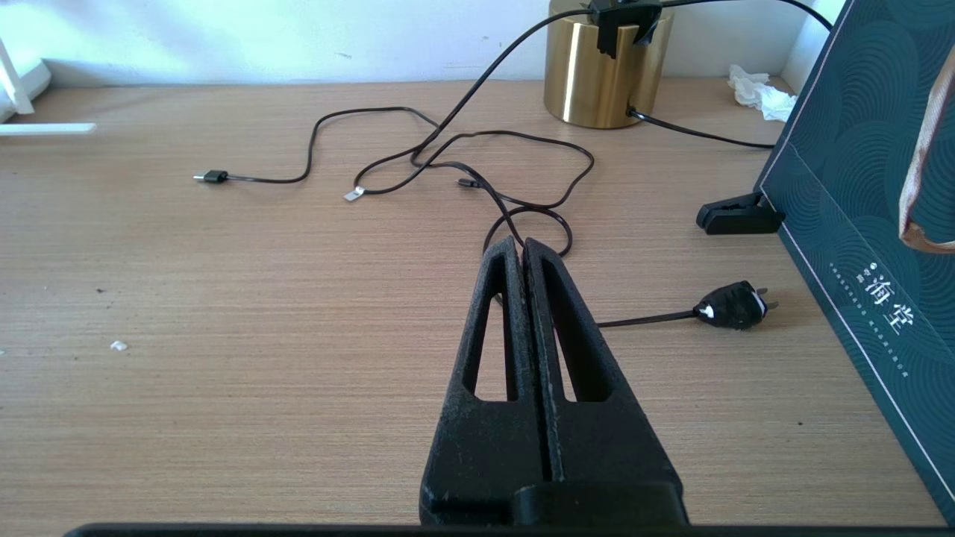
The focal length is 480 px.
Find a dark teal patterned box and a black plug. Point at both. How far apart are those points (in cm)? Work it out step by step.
Dark teal patterned box: at (833, 176), depth: about 32.7 cm
Black plug: at (731, 308), depth: about 32.2 cm
Gap across the image: about 11.7 cm
Depth gap = 32.7 - 32.2 = 0.5 cm
Total distance = sqrt(gap across the image^2 + depth gap^2) = sqrt(11.7^2 + 0.5^2) = 11.7 cm
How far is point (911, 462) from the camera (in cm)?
26.7
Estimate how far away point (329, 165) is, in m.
0.46
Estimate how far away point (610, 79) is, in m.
0.45
